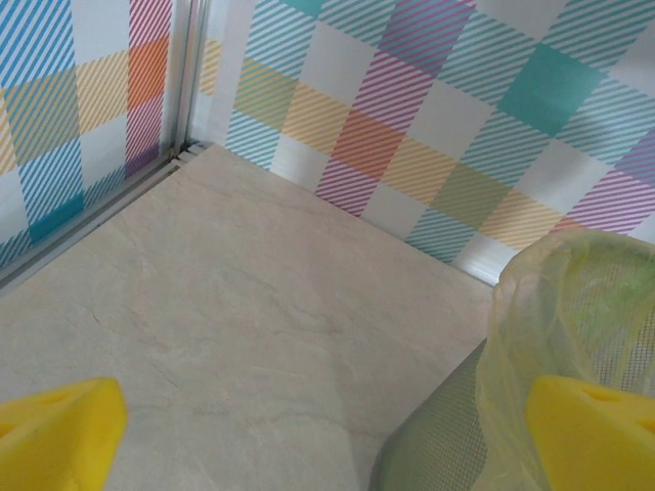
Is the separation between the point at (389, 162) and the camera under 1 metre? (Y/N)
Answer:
Y
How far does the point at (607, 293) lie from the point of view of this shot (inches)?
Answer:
Roughly 12.8 inches
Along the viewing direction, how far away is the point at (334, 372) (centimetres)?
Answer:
Roughly 46.4 centimetres
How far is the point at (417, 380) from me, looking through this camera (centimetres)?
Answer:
Roughly 49.6 centimetres
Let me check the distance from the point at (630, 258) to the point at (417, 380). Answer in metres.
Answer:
Roughly 0.274 metres
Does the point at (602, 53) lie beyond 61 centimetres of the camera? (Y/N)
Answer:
N
